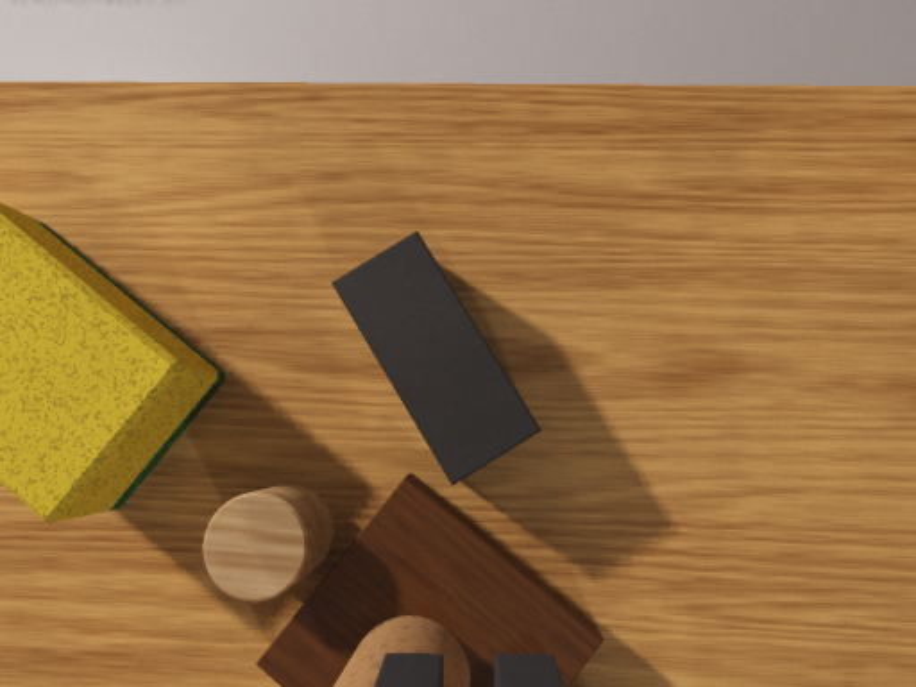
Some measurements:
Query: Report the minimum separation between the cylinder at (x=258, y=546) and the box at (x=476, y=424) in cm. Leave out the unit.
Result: 4.1
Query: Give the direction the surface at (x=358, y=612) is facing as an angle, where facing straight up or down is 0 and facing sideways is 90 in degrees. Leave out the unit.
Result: 0
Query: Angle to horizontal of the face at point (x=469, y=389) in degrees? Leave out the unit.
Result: 0
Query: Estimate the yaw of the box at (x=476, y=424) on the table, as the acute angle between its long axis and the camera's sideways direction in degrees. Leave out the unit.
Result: 59
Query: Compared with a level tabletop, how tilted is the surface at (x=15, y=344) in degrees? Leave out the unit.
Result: 0
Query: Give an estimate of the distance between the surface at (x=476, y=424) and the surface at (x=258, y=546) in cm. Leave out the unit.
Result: 7.0
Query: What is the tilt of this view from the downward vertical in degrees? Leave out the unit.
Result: 8
